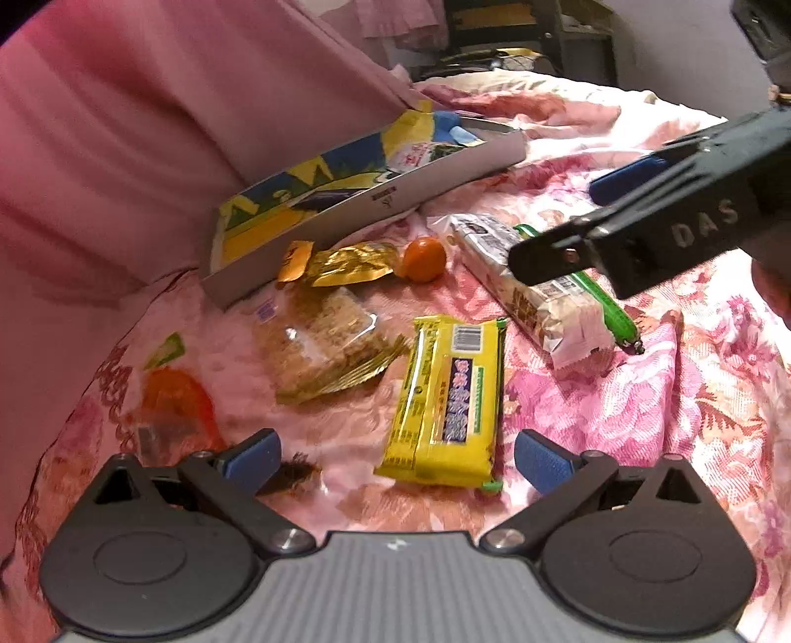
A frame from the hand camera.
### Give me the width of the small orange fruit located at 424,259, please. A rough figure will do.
3 centimetres

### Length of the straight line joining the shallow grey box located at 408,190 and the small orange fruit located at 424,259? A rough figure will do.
10 centimetres

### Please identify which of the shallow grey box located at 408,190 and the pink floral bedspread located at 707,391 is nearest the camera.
the pink floral bedspread

